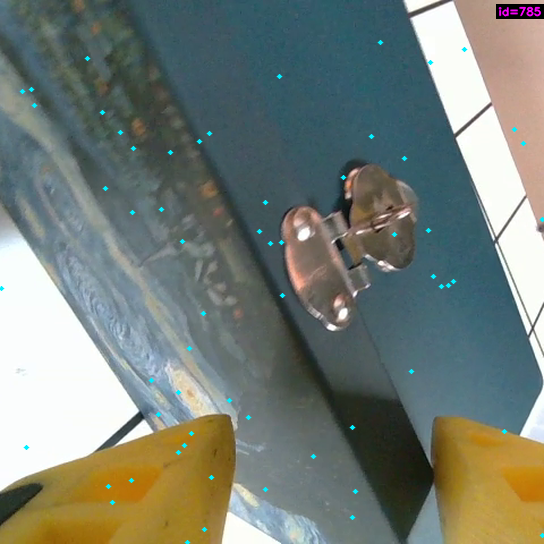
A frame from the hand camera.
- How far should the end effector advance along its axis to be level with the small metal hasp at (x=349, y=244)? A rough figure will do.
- 10 millimeters
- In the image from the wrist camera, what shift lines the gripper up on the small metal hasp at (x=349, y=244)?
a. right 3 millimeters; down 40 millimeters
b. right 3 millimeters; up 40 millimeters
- b
